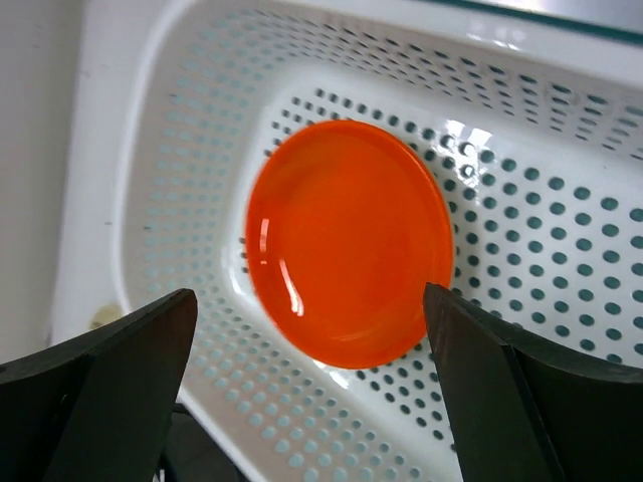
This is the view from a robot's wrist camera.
Input: Is the spot at [584, 367] or the spot at [78, 271] the nearer one? Answer in a sentence.
Output: In the comparison between the spot at [584, 367] and the spot at [78, 271], the closer to the camera is the spot at [584, 367].
Input: Is the spot at [627, 168] or the spot at [284, 128] the nearer one? Answer in a sentence.
Output: In the comparison between the spot at [627, 168] and the spot at [284, 128], the closer to the camera is the spot at [627, 168].
Input: Is the spot at [69, 312] or the spot at [238, 59] the nearer one? Answer in a sentence.
Output: In the comparison between the spot at [69, 312] and the spot at [238, 59], the closer to the camera is the spot at [238, 59].
Input: How far is it from the spot at [238, 59] over to the spot at [284, 128]? No need to be exact. Answer in a sentence.
Output: The distance separating the spot at [238, 59] and the spot at [284, 128] is roughly 5 cm.
Input: The spot at [604, 348] is how far from the camera? No need to be exact. Answer in a sentence.
Output: From the viewpoint of this photo, the spot at [604, 348] is 19 cm away.
Input: In three-dimensional space, how far apart are the spot at [604, 348] and the spot at [584, 367]? No need to be exact. Answer in a sentence.
Output: Measured in 3D, the distance from the spot at [604, 348] to the spot at [584, 367] is 14 cm.
